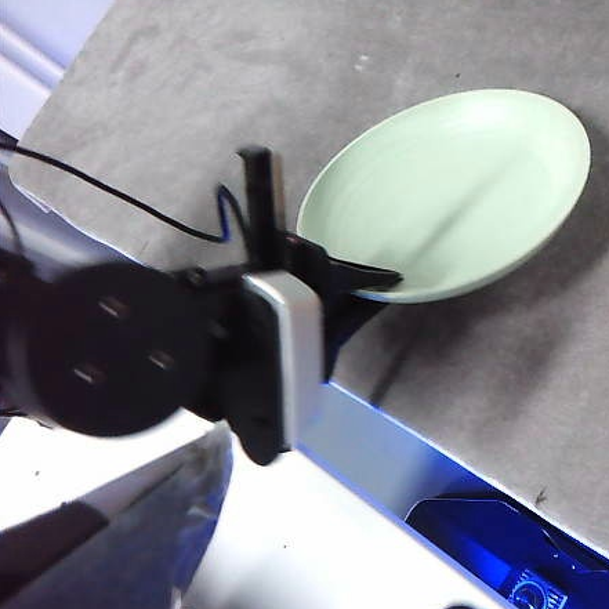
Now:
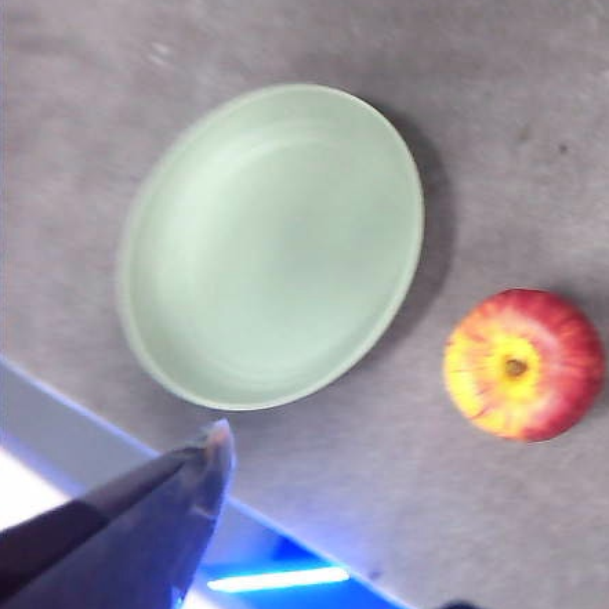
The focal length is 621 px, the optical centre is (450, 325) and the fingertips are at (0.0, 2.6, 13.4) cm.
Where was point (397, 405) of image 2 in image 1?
[563, 353]
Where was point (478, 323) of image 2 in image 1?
out of view
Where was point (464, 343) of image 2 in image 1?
out of view
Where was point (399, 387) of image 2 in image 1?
[567, 338]
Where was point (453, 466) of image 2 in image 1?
out of view
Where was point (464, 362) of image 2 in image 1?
out of view
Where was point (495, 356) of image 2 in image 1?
out of view
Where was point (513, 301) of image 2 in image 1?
out of view
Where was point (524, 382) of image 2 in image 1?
out of view
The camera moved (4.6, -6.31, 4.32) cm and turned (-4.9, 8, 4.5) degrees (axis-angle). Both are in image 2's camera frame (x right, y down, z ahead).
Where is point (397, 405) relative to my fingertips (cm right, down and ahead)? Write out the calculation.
Same point in image 1: (563, 353)
Lens distortion: small
Corrected for the turn = (563, 353) rotated by (4.9, -8, -4.5) degrees = (475, 294)
Disparity in y = 294 - 405 = -111 px
Pixels from centre = 294 - 325 = -31 px
Depth = (focal length * move down - pixels from centre * move ahead) / disparity = (621 * (-6.31) - (-31) * 4.32) / (-111) = (-3918.51 - (-133.92)) / (-111) = -3784.59 / (-111) = 34.1 cm
Right of the camera = (x - centre x) * depth / focal length = (397 - 450) * 34.1 / 621 = -2.9 cm
Down from the camera = (y - centre y) * depth / focal length = (405 - 325) * 34.1 / 621 = 4.4 cm
From the fingertips = (right, down, depth) - fingertips = (-2.9, 4.4, 34.1) - (0.0, 2.6, 13.4) = (-2.9, 1.8, 20.7) cm
Between the fingers? no
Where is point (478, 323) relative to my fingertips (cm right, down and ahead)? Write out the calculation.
Same point in image 1: out of view, so can't triangulate
Depth by eye ≈ 27.1 cm
Right of the camera = (x - centre x) * depth / focal length = (478 - 450) * 27.1 / 621 = 1.2 cm
Down from the camera = (y - centre y) * depth / focal length = (323 - 325) * 27.1 / 621 = -0.1 cm
From the fingertips = (right, down, depth) - fingertips = (1.2, -0.1, 27.1) - (0.0, 2.6, 13.4) = (1.2, -2.7, 13.7) cm
Between the fingers? no
